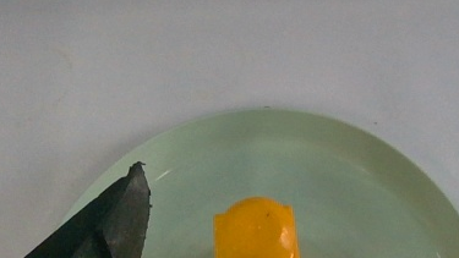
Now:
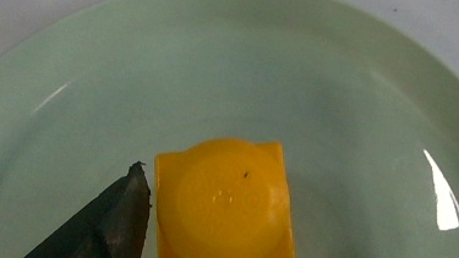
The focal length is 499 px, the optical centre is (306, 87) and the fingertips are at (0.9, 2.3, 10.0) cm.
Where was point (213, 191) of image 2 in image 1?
[249, 223]
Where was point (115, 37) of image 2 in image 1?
[182, 150]
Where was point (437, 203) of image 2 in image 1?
[410, 254]
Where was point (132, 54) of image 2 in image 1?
[193, 161]
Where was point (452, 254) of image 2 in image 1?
out of view
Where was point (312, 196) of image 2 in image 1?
[320, 255]
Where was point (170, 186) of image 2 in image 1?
[222, 230]
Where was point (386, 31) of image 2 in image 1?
[366, 136]
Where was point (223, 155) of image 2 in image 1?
[253, 204]
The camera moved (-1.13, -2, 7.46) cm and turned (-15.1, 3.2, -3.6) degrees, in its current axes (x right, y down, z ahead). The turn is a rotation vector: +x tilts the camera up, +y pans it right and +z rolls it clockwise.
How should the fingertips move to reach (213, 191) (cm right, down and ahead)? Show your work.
Match in image 1: (249, 223)
Lens distortion: small
Without the rotation = (249, 223) rotated by (15.1, -3.2, 3.6) degrees = (219, 84)
Parallax in y = 84 - 191 = -107 px
Pixels from centre = 84 - 87 = -3 px
Depth = (focal length * move down - pixels from centre * move ahead) / parallax = (499 * (-2) - (-3) * 7.46) / (-107) = (-998 - (-22.38)) / (-107) = -975.62 / (-107) = 9.1 cm
Right of the camera = (x - centre x) * depth / focal length = (213 - 306) * 9.1 / 499 = -1.7 cm
Down from the camera = (y - centre y) * depth / focal length = (191 - 87) * 9.1 / 499 = 1.9 cm
Offset = (right, down, depth) - fingertips = (-1.7, 1.9, 9.1) - (0.9, 2.3, 10.0) = (-2.6, -0.4, -0.9) cm
Between the fingers? maybe
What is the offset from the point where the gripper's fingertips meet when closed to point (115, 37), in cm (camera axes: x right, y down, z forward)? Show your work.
Match in image 1: (182, 150)
Lens distortion: small
Without the rotation = (182, 150) rotated by (15.1, -3.2, 3.6) degrees = (152, 9)
Parallax in x = 152 - 115 = 37 px
Pixels from centre = 152 - 306 = -154 px
Depth = (focal length * move right - pixels from centre * move ahead) / parallax = (499 * (-1.13) - (-154) * 7.46) / 37 = (-563.87 - (-1148.84)) / 37 = 584.97 / 37 = 15.8 cm
Right of the camera = (x - centre x) * depth / focal length = (115 - 306) * 15.8 / 499 = -6.0 cm
Down from the camera = (y - centre y) * depth / focal length = (37 - 87) * 15.8 / 499 = -1.6 cm
Offset = (right, down, depth) - fingertips = (-6.0, -1.6, 15.8) - (0.9, 2.3, 10.0) = (-6.9, -3.9, 5.8) cm
Between the fingers? no
